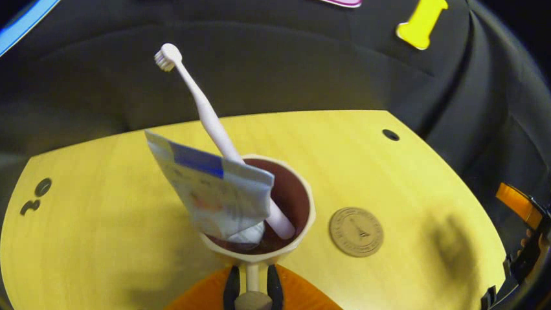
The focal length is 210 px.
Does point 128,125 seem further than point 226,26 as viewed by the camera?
Yes

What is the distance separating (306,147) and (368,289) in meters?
0.292

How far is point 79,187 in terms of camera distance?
23.4 centimetres

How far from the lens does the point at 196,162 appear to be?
74mm

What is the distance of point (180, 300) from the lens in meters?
0.071

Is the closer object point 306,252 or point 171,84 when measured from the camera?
point 306,252

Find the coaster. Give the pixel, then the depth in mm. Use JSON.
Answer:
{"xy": [355, 232], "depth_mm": 258}

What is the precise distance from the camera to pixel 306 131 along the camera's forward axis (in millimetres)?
434

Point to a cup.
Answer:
(269,248)

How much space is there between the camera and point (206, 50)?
0.272 meters

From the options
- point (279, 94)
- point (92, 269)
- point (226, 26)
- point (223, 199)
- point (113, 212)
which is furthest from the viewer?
point (279, 94)

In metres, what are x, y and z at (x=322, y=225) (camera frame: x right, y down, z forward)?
(0.065, 0.107, 0.262)

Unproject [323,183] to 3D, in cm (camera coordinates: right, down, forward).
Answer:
(7.8, 5.1, 32.5)

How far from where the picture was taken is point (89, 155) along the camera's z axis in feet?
0.964

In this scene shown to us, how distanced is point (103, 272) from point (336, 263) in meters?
0.300

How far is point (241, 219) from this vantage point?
0.094 meters

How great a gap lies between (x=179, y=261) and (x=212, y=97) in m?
0.310

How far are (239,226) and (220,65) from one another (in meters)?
0.302

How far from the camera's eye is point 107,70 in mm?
218

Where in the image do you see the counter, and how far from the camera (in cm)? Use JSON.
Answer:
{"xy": [101, 248], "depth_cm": 17.3}
